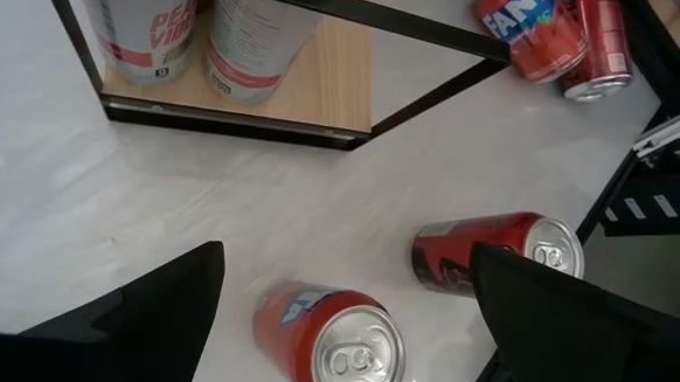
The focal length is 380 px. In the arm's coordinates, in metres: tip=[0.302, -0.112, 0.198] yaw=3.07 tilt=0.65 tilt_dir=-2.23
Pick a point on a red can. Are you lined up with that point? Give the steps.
Red can: pixel (528, 233)
Spot straight below the gripper: (222, 259)
Offset right in the picture ≈ 0.172 m
Offset up in the picture ≈ 0.015 m
Picture right, in the arm's axes = (cos(yaw), sin(yaw)) = (cos(3.07), sin(3.07)) = (-0.997, 0.072)
Picture up, in the arm's axes = (-sin(yaw), cos(yaw)) = (-0.072, -0.997)
Move = offset right * picture right + offset up * picture up = 0.172 * (-0.997, 0.072) + 0.015 * (-0.072, -0.997) = (-0.173, -0.003) m
Goal = tip + move = (0.302, -0.112) + (-0.173, -0.003) = (0.129, -0.115) m
Distance to move = sqrt((-0.173)^2 + (-0.003)^2) = 0.173 m
Lined up (within 0.02 m)? 0.173 >= 0.02, so no
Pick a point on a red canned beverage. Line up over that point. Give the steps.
Red canned beverage: pixel (327, 337)
Spot straight below the gripper: (222, 259)
Offset right in the picture ≈ 0.031 m
Offset up in the picture ≈ -0.038 m
Picture right, in the arm's axes = (cos(yaw), sin(yaw)) = (cos(3.07), sin(3.07)) = (-0.997, 0.072)
Picture up, in the arm's axes = (-sin(yaw), cos(yaw)) = (-0.072, -0.997)
Move = offset right * picture right + offset up * picture up = 0.031 * (-0.997, 0.072) + (-0.038) * (-0.072, -0.997) = (-0.028, 0.040) m
Goal = tip + move = (0.302, -0.112) + (-0.028, 0.040) = (0.274, -0.072) m
Distance to move = sqrt((-0.028)^2 + 0.040^2) = 0.049 m
Lined up before moving (within 0.02 m)? 0.049 >= 0.02, so no
